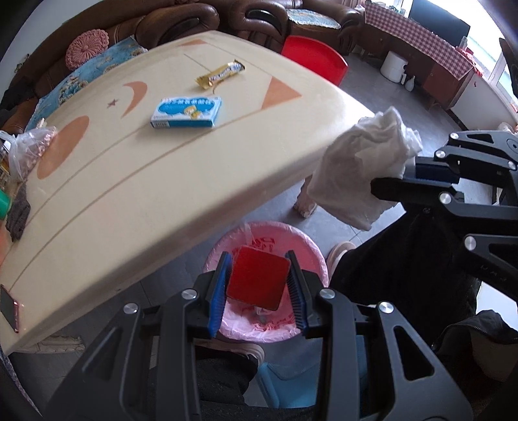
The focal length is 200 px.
Is the red box's width bigger than 1.7 centimetres? Return a boolean.
Answer:
true
Say how far the pink liner located at (304,246) is from the cream table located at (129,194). (Unit: cm)
Answer:
35.3 centimetres
What is the direct line distance between the gold snack wrapper located at (220,75) and the red box located at (257,280)? (Unit: cm)
Answer:
40.2 centimetres
